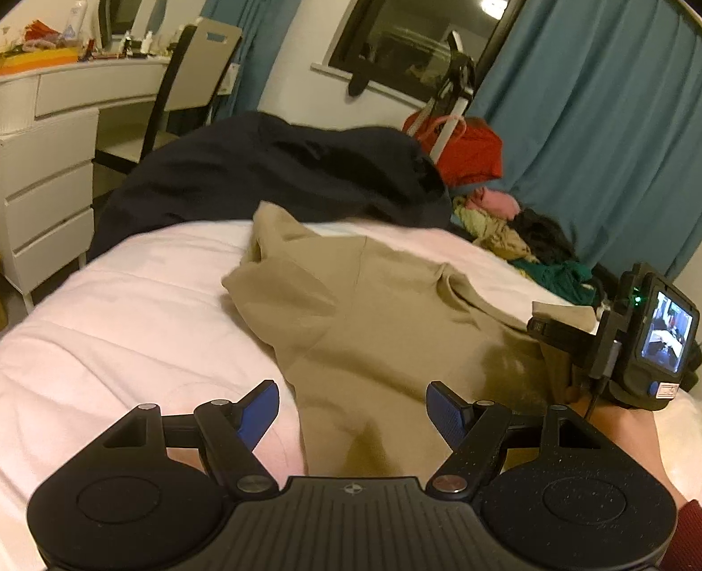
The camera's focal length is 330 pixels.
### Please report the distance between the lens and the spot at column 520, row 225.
about 123.0 centimetres

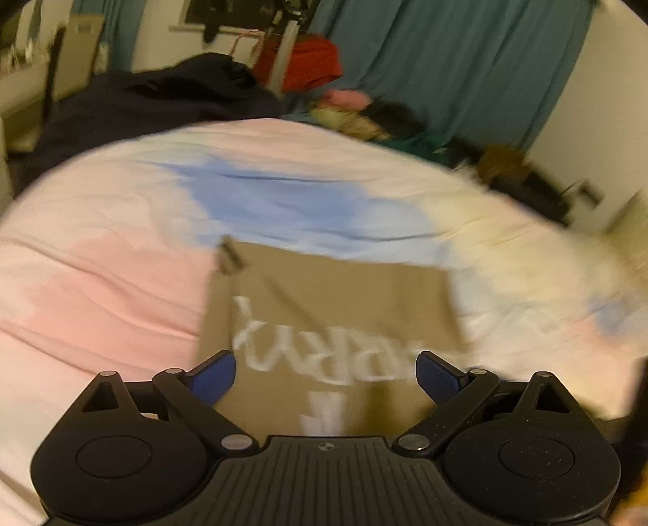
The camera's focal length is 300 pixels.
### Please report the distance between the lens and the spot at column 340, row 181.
about 41.9 centimetres

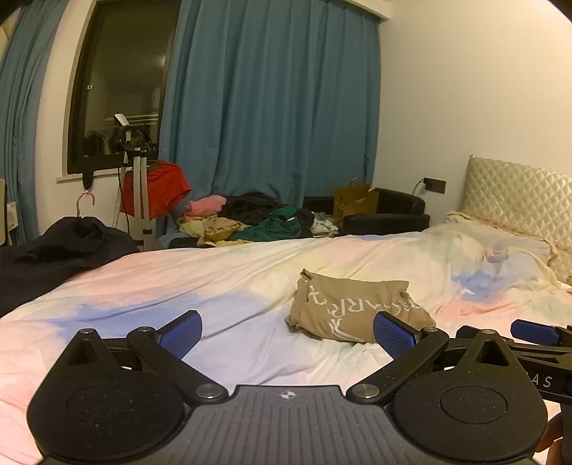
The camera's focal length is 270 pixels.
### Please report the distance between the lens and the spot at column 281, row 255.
about 70.8 centimetres

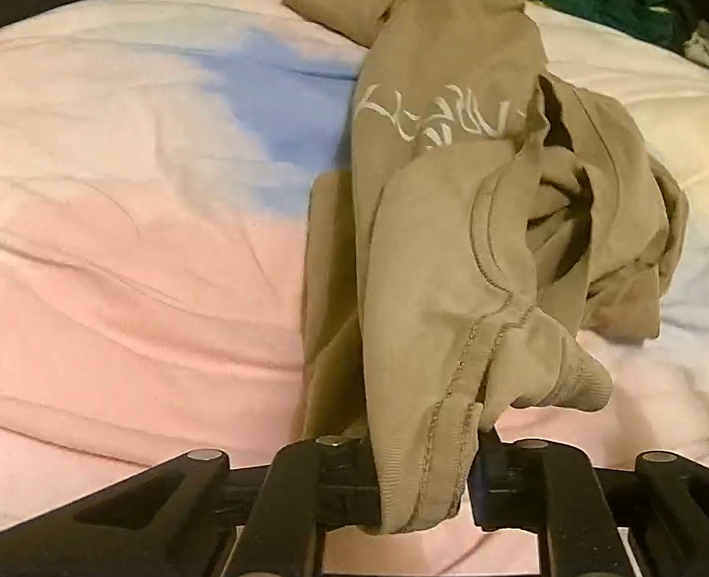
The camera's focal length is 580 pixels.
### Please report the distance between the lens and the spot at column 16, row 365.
about 23.2 centimetres

